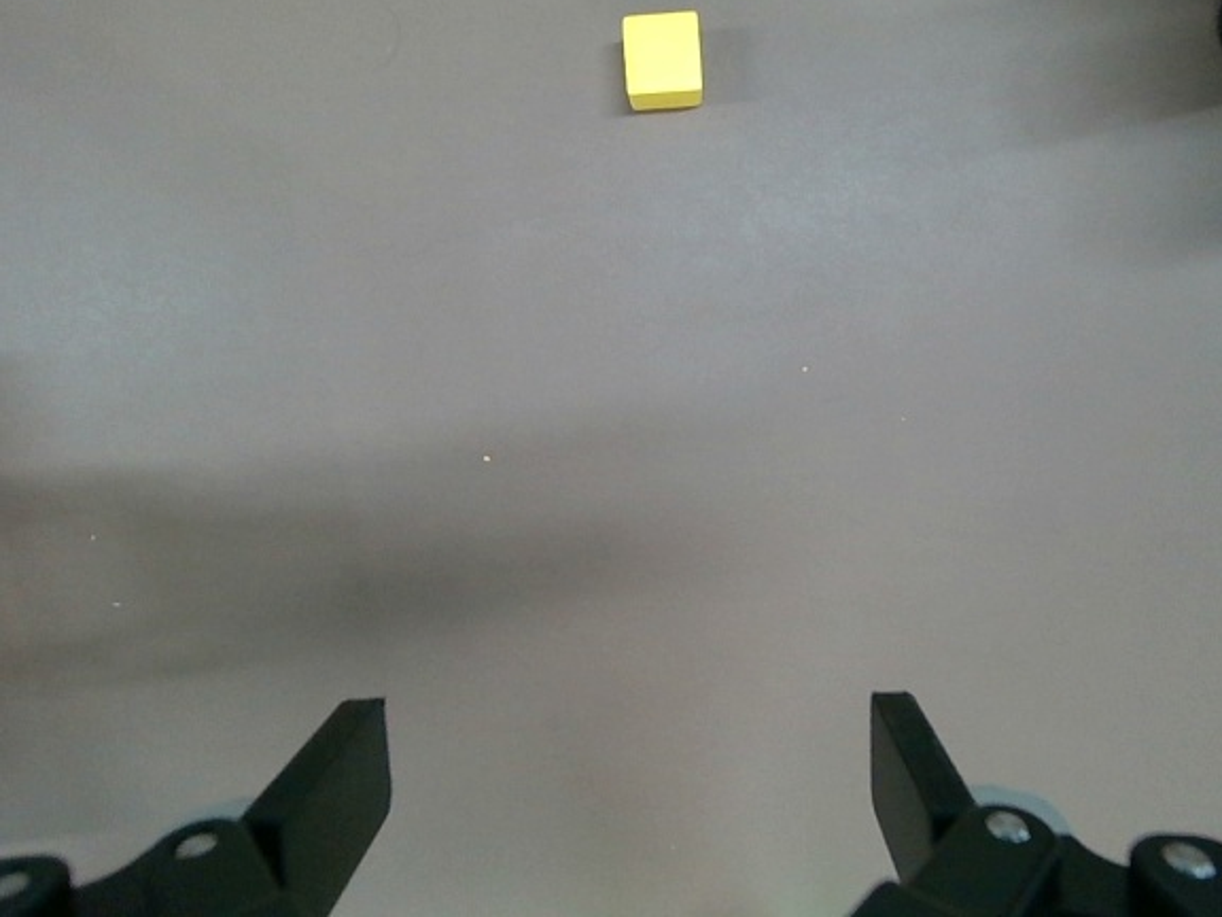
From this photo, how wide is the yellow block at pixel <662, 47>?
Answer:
0.050 meters
